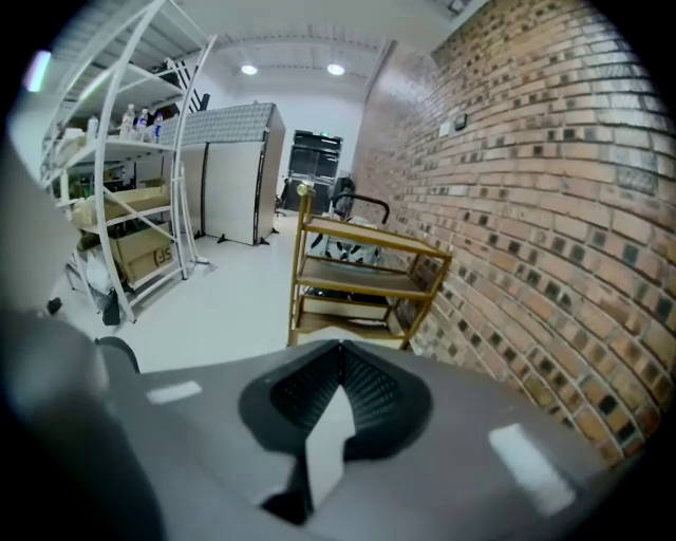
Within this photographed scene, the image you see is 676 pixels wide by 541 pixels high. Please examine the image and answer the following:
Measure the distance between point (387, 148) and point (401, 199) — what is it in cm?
101.9

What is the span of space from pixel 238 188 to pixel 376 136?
2320 mm

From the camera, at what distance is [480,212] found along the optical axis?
0.524 m

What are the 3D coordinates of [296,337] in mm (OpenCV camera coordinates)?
(-215, 352, 724)

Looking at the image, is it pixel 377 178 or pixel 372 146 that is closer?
pixel 377 178

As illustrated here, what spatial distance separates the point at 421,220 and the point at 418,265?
0.984 ft

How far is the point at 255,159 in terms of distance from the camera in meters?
1.503

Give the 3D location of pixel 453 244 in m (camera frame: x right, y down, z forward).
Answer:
(0.541, -0.099, 0.668)

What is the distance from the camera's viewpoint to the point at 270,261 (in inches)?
65.60

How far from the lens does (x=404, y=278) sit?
0.870 metres

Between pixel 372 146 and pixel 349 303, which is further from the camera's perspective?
pixel 372 146

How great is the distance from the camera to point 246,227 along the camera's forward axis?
6.041ft

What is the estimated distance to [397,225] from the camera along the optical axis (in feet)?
4.211

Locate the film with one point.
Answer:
(331, 439)

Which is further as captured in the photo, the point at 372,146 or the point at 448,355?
the point at 372,146

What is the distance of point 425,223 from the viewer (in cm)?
91.9

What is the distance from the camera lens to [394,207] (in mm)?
1385

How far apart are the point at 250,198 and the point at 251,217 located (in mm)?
233
